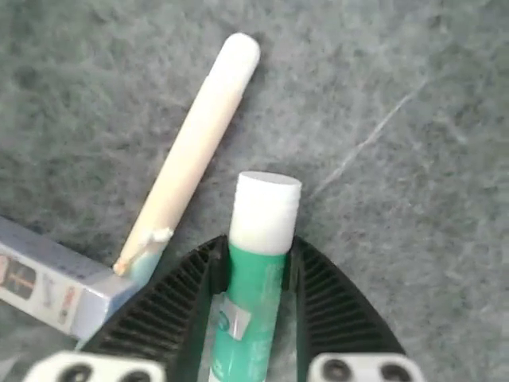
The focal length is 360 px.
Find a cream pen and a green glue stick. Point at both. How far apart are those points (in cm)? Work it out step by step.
Cream pen: pixel (195, 151), depth ≈ 11.2 cm
Green glue stick: pixel (253, 290), depth ≈ 11.0 cm
Gap across the image ≈ 4.6 cm
Depth gap = 11.2 − 11.0 = 0.2 cm
Straight-line distance = √(gap across the image² + depth gap²) = √(4.6² + 0.2²) = 4.6 cm
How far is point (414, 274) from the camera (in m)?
0.129
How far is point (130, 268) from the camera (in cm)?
11.7
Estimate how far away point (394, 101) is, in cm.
11.8
